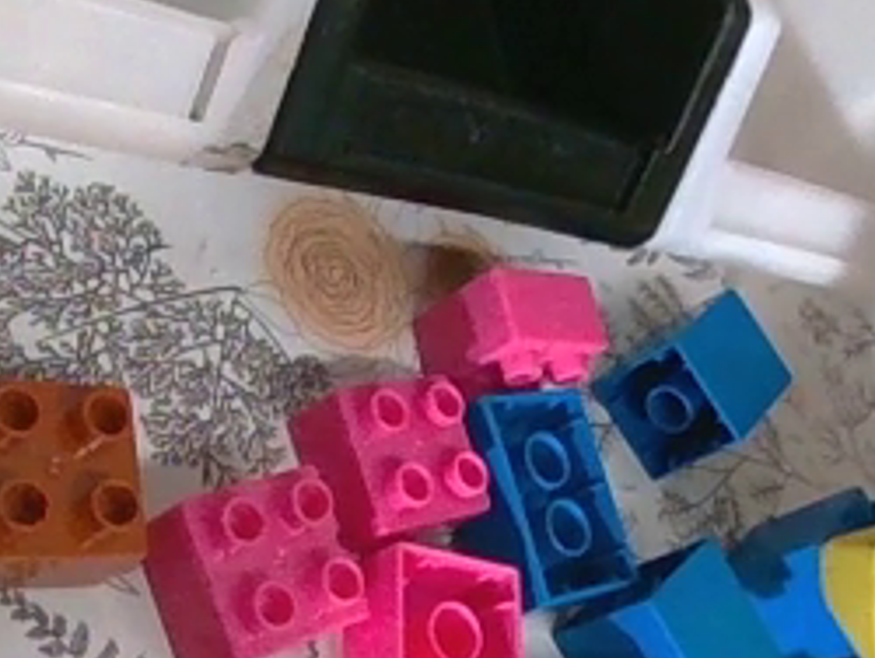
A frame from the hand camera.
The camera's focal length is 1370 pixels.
What's the minimum gripper opening that fits around the magenta brick at (253, 575)? Answer: 3.5 cm
Which is further into the scene, the pink brick at (393, 453) or the small orange-brown studded plastic brick at (29, 463)? Answer: The pink brick
